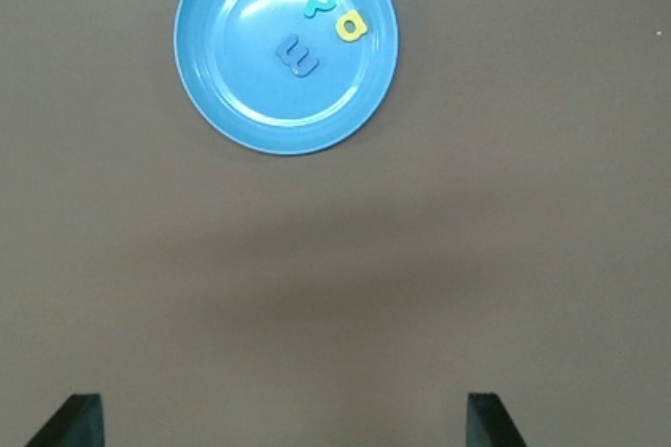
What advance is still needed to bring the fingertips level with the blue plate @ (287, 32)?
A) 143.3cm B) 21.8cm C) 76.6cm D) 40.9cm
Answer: D
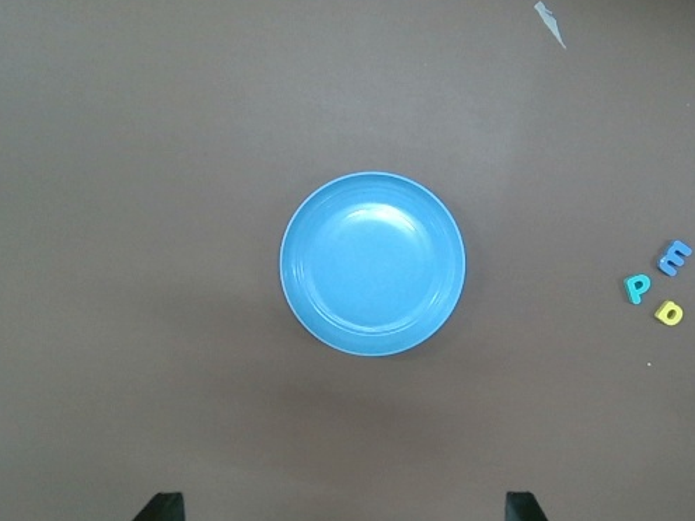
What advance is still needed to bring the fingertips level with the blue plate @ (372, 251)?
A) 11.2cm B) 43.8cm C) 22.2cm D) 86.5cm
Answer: B
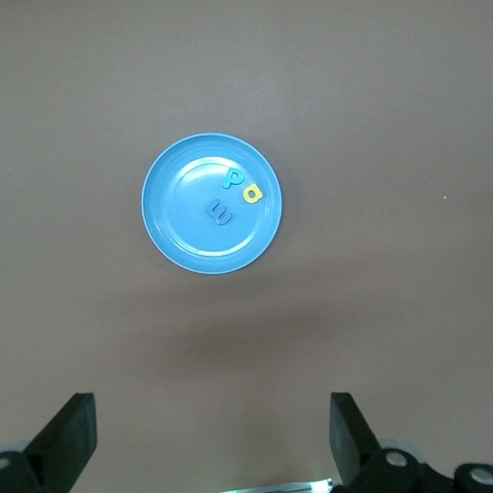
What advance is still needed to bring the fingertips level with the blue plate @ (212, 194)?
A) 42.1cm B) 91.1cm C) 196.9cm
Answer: A
